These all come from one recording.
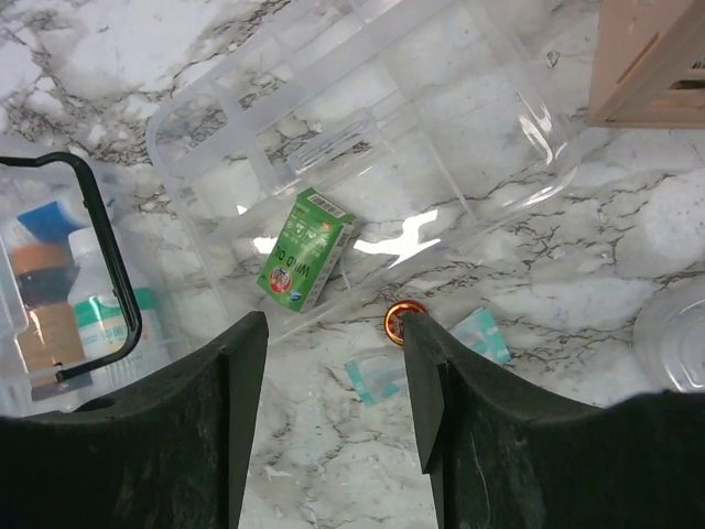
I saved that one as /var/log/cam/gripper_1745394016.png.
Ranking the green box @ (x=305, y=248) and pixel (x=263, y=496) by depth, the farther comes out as pixel (x=263, y=496).
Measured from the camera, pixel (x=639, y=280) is 21.3 cm away.
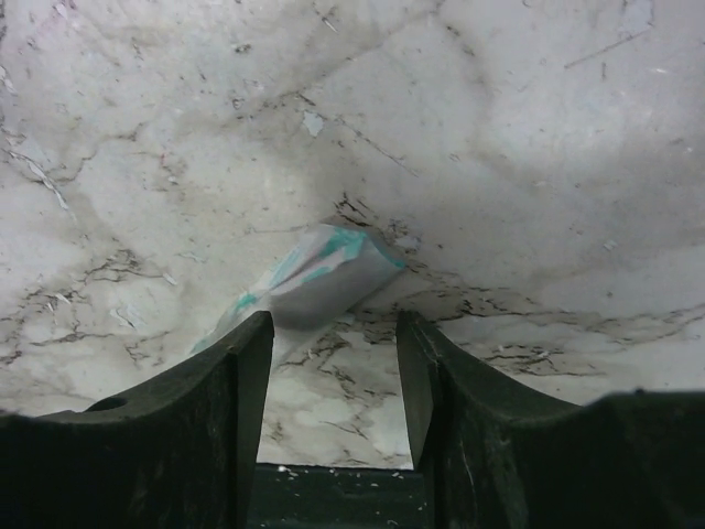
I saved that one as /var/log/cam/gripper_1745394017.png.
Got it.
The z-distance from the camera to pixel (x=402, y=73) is 11.3 cm.
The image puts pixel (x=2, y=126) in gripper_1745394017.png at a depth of 14.4 cm.
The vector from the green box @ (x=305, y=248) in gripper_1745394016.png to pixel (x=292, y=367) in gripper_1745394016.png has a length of 7.9 cm.
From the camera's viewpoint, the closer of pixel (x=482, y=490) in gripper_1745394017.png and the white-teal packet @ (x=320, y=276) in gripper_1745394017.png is pixel (x=482, y=490) in gripper_1745394017.png.
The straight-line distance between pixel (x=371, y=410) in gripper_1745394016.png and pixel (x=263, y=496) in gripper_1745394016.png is 9.6 cm.
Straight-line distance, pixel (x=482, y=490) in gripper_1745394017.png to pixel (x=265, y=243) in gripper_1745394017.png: 10.5 cm.
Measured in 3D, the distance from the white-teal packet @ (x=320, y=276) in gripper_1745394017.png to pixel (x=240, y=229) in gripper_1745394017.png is 3.2 cm.
